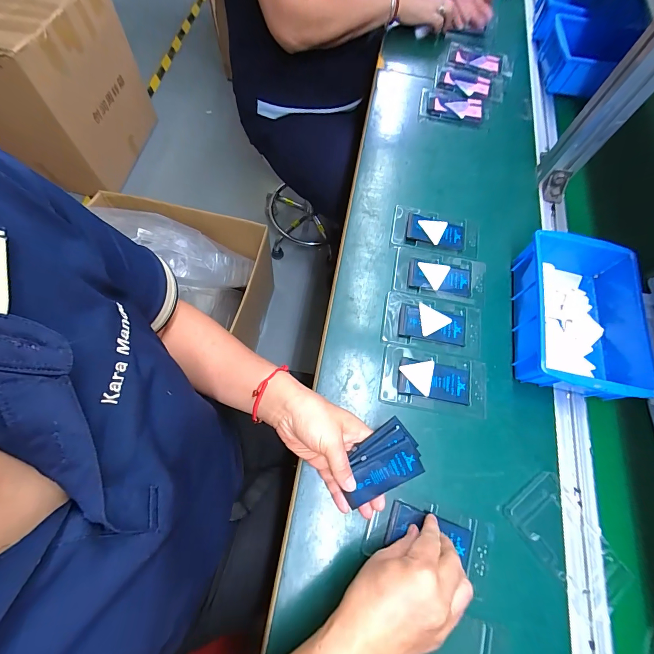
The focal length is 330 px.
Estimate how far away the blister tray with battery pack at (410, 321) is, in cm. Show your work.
Edge pixels: (383, 315), (480, 333)
True size ~ 12.9 cm
Size in pixels = sqrt((480 - 383)**2 + (333 - 315)**2) = 99 px
Distance = focal length * true size / size in pixels = 330 * 12.9 / 99 = 43.0 cm
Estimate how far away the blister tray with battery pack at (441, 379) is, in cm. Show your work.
Edge pixels: (381, 372), (485, 392)
True size ~ 13.1 cm
Size in pixels = sqrt((485 - 381)**2 + (392 - 372)**2) = 106 px
Distance = focal length * true size / size in pixels = 330 * 13.1 / 106 = 40.8 cm
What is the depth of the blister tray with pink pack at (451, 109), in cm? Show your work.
Edge pixels: (420, 100), (483, 113)
True size ~ 11.3 cm
Size in pixels = sqrt((483 - 420)**2 + (113 - 100)**2) = 64 px
Distance = focal length * true size / size in pixels = 330 * 11.3 / 64 = 58.3 cm
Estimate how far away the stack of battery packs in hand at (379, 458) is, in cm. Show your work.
Edge pixels: (344, 494), (420, 453)
True size ~ 9.0 cm
Size in pixels = sqrt((420 - 344)**2 + (494 - 453)**2) = 86 px
Distance = focal length * true size / size in pixels = 330 * 9.0 / 86 = 34.5 cm
